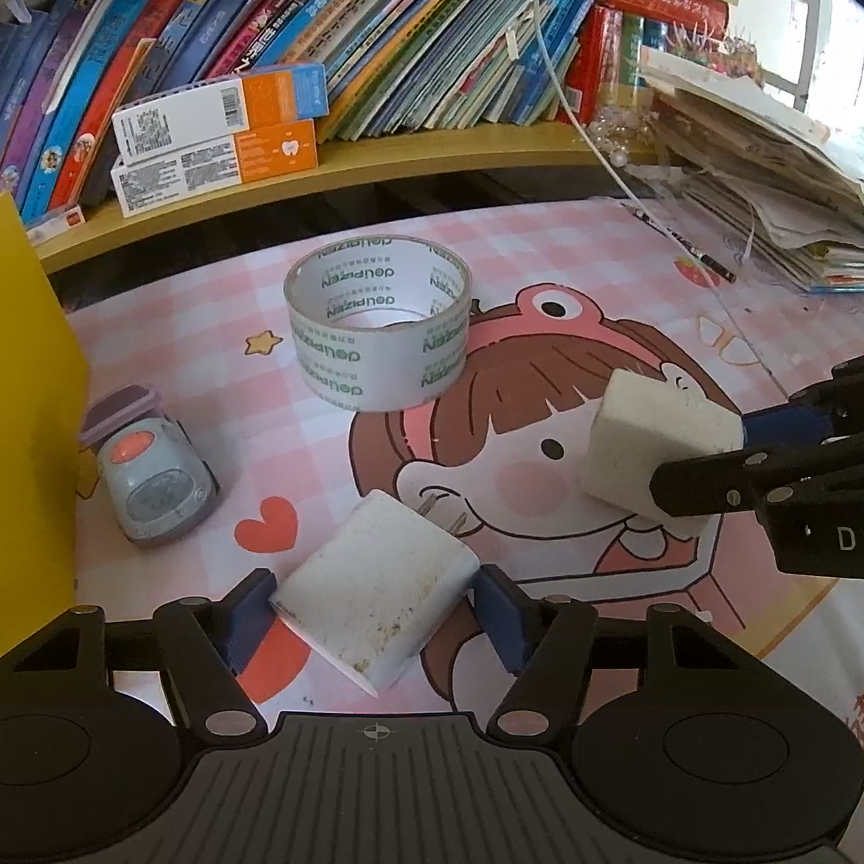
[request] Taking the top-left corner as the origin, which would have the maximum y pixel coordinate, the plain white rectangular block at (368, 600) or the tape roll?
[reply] the plain white rectangular block
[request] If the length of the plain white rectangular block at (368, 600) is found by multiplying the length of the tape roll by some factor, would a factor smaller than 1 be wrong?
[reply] no
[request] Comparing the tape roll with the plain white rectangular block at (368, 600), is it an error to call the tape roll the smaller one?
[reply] yes
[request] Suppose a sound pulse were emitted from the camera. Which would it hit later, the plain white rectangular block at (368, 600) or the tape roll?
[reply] the tape roll
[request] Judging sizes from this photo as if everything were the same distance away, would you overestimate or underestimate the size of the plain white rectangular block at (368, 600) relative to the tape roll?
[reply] overestimate
